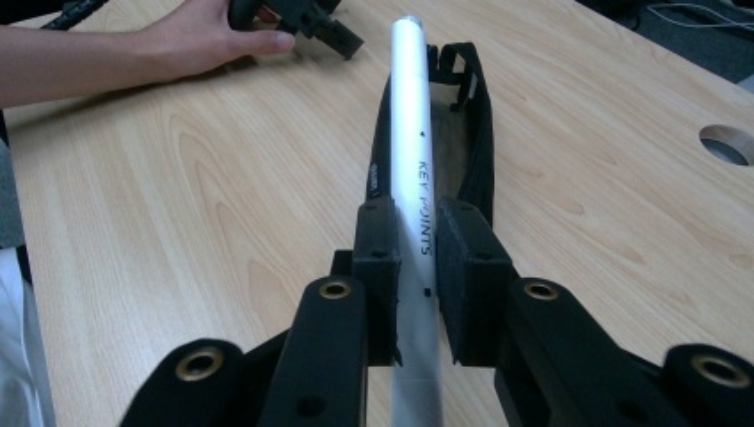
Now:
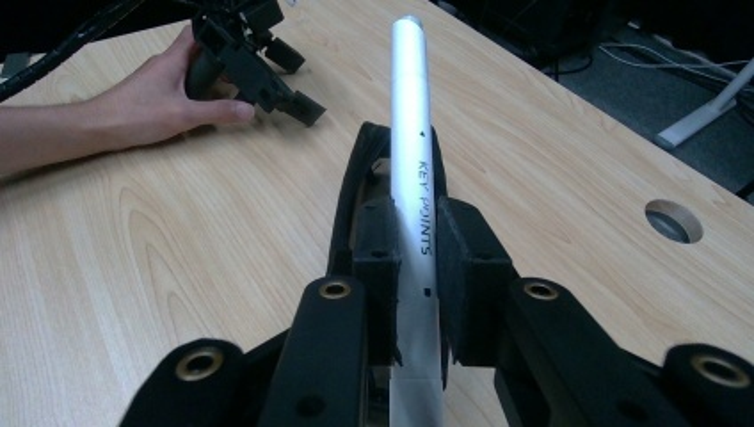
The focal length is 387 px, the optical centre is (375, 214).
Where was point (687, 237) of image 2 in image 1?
[745, 162]
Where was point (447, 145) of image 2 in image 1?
[486, 75]
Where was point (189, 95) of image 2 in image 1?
[232, 25]
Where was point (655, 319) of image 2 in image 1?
[708, 235]
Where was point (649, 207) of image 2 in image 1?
[705, 134]
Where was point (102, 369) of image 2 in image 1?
[160, 264]
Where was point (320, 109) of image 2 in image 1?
[358, 40]
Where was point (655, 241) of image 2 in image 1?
[710, 163]
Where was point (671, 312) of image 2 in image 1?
[726, 229]
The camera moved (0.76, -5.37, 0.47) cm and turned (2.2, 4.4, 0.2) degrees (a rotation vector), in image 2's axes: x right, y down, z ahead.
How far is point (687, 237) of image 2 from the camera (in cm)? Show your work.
In image 1: (745, 162)
Lens distortion: small
With the camera's turn undone = (745, 162) rotated by (-2.2, -4.4, -0.2) degrees = (690, 179)
Parallax in y = 179 − 237 = -58 px
Pixels from centre = 179 − 214 = -35 px
Depth = (focal length × move down − pixels from centre × move ahead) ÷ parallax = (387 × (-5.37) − (-35) × 0.47) ÷ (-58) = (-2078.19 − (-16.45)) ÷ (-58) = -2061.74 ÷ (-58) = 35.5 cm
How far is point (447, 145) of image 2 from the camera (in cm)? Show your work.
In image 1: (486, 75)
Lens distortion: small
With the camera's turn undone = (486, 75) rotated by (-2.2, -4.4, -0.2) degrees = (453, 94)
Parallax in y = 94 − 145 = -51 px
Pixels from centre = 94 − 214 = -120 px
Depth = (focal length × move down − pixels from centre × move ahead) ÷ parallax = (387 × (-5.37) − (-120) × 0.47) ÷ (-51) = (-2078.19 − (-56.4)) ÷ (-51) = -2021.79 ÷ (-51) = 39.6 cm
